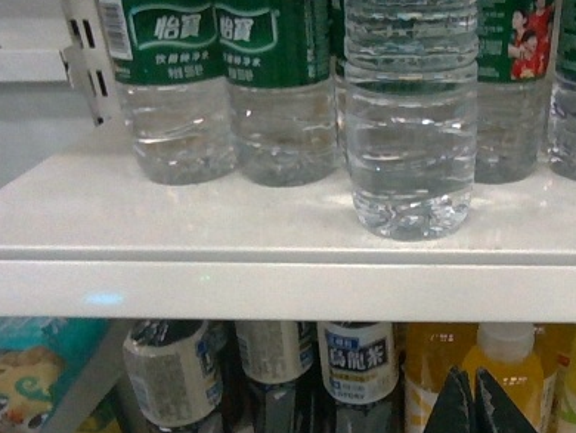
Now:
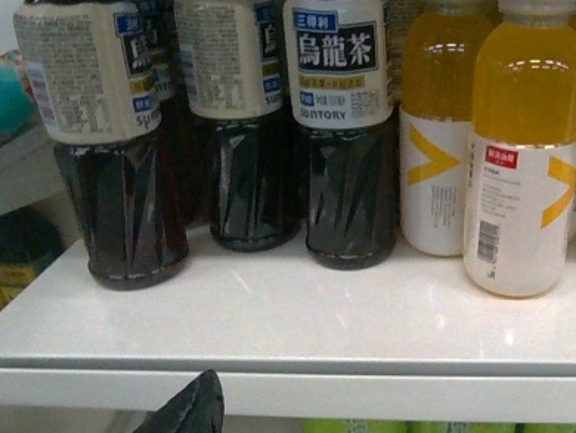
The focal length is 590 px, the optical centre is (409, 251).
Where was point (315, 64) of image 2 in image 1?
[341, 366]
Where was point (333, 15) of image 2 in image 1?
[355, 340]
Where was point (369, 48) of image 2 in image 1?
[382, 353]
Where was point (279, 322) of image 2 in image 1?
out of view
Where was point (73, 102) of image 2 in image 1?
[165, 403]
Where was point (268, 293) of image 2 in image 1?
out of view
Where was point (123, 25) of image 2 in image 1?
[201, 347]
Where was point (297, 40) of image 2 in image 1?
[328, 350]
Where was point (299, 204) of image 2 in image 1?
[325, 421]
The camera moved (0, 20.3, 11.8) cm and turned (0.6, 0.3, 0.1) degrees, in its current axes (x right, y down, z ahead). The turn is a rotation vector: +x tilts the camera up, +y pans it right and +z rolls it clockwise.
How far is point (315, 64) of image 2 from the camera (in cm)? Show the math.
In image 1: (341, 366)
Lens distortion: small
With the camera's turn undone = (341, 366) rotated by (-0.6, -0.3, -0.1) degrees = (338, 373)
Shift in y = 373 − 64 = 309 px
Pixels from centre = 373 − 251 = 122 px
Depth = (focal length × move down − pixels from centre × move ahead) ÷ shift = (590 × 20.3 − 122 × 11.8) ÷ 309 = (11977 − 1439.6) ÷ 309 = 10537.4 ÷ 309 = 34.1 cm
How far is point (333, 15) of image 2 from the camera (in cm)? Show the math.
In image 1: (355, 340)
Lens distortion: small
With the camera's turn undone = (355, 340) rotated by (-0.6, -0.3, -0.1) degrees = (352, 346)
Shift in y = 346 − 15 = 331 px
Pixels from centre = 346 − 251 = 95 px
Depth = (focal length × move down − pixels from centre × move ahead) ÷ shift = (590 × 20.3 − 95 × 11.8) ÷ 331 = (11977 − 1121) ÷ 331 = 10856 ÷ 331 = 32.8 cm
